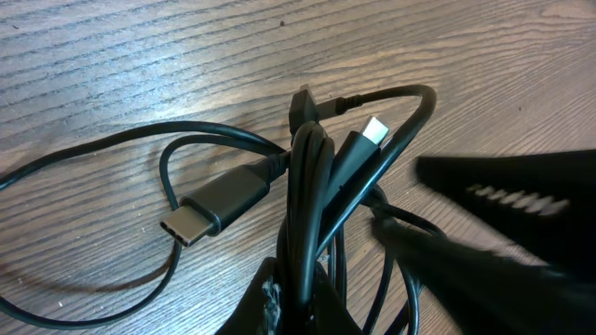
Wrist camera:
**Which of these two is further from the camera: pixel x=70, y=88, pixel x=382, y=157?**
Pixel x=70, y=88 is farther.

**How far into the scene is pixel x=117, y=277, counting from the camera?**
Maybe 17.5 cm.

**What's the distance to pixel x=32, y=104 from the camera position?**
Around 14.9 cm.

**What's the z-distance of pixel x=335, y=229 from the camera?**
The camera is 8.7 cm from pixel x=335, y=229.

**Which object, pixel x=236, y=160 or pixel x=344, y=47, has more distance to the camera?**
Pixel x=344, y=47 lies farther out.

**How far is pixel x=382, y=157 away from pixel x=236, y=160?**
Just about 13.8 cm.

